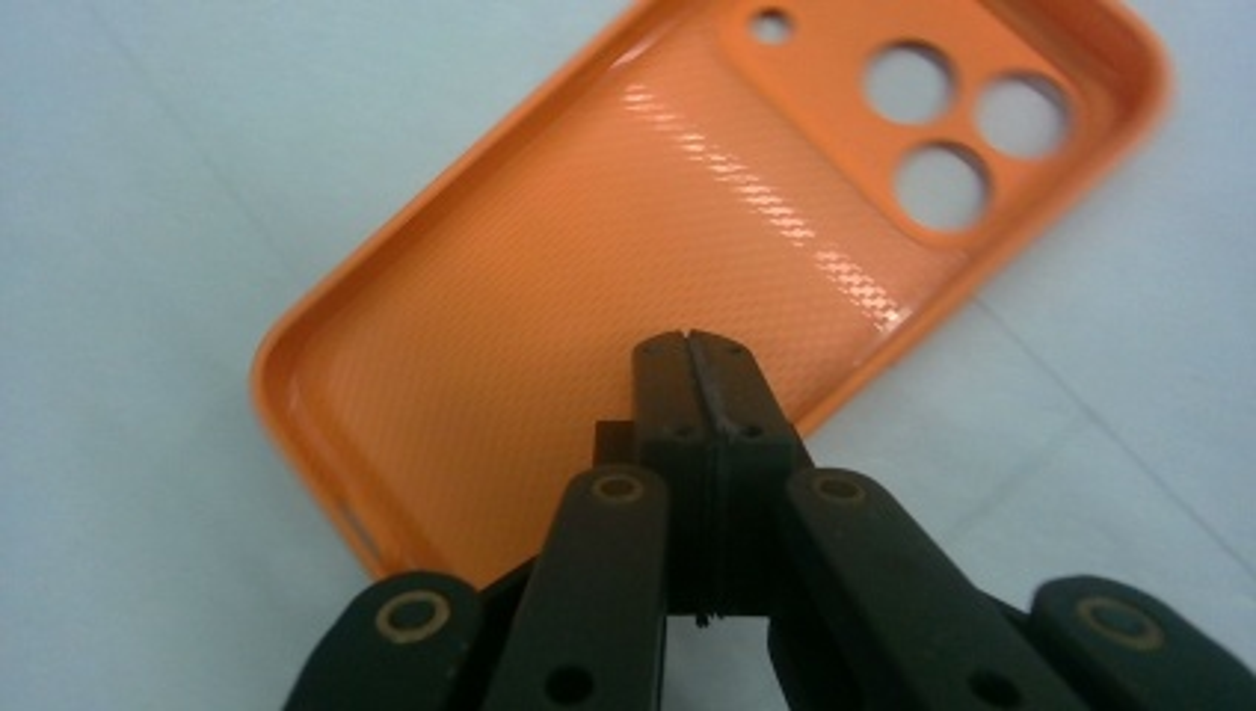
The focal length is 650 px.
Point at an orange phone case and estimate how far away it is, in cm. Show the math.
Pixel: (673, 199)
Endpoints: (559, 75), (845, 399)
Size in pixels = √((845 - 559)² + (399 - 75)²) = 432 px
Physical size ≈ 8.1 cm
Distance from the camera = focal length · physical size / size in pixels = 650 · 8.1 / 432 = 12.2 cm
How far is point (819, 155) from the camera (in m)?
0.117
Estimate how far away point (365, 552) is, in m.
0.117
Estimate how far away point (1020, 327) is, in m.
0.110
